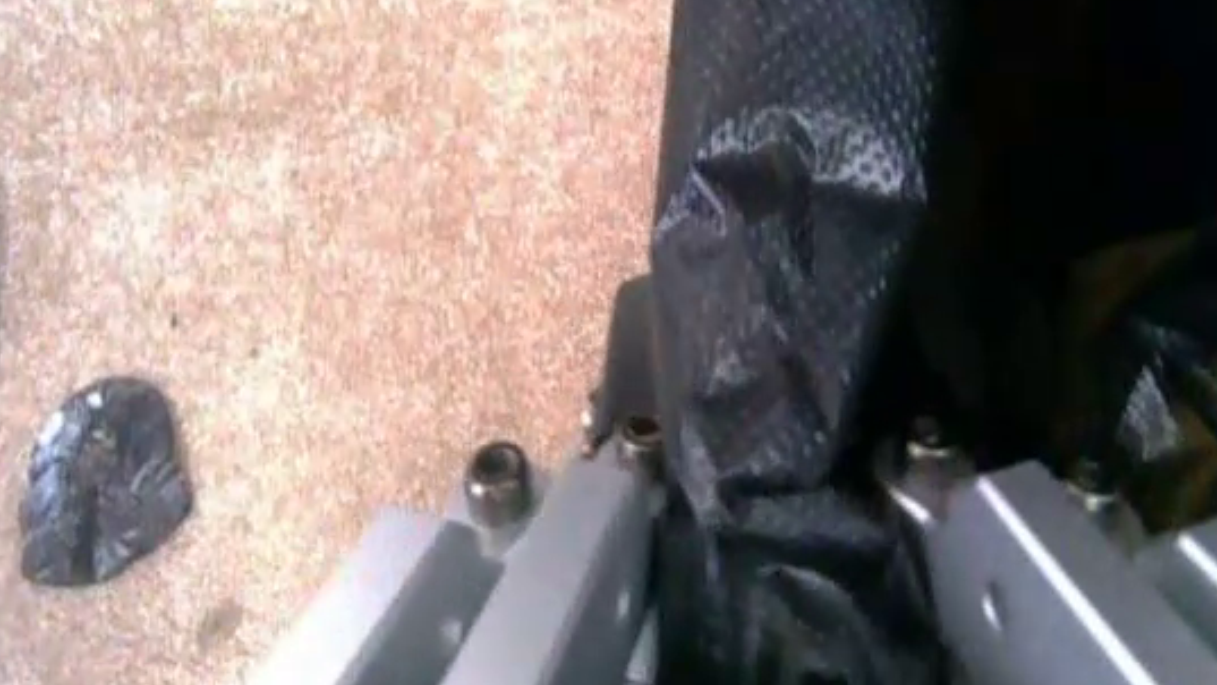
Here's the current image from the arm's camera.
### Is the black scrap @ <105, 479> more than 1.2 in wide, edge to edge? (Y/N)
Y

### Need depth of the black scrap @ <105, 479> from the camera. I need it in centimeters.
29.2

